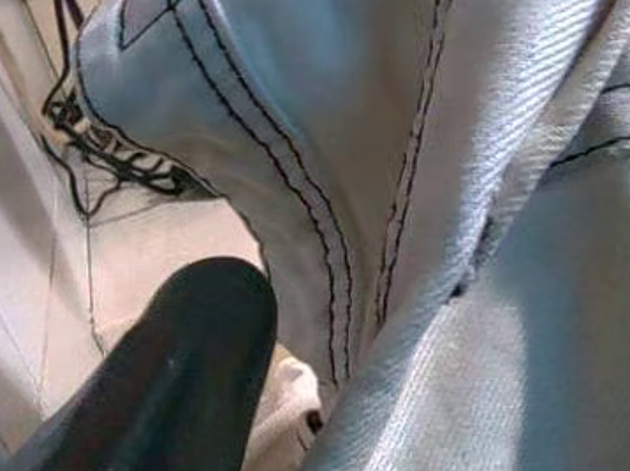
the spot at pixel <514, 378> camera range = 81 millimetres.
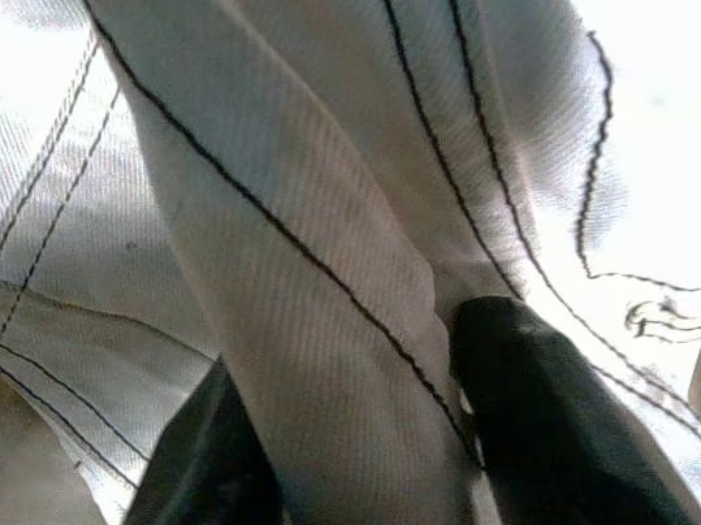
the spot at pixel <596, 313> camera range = 99 millimetres.
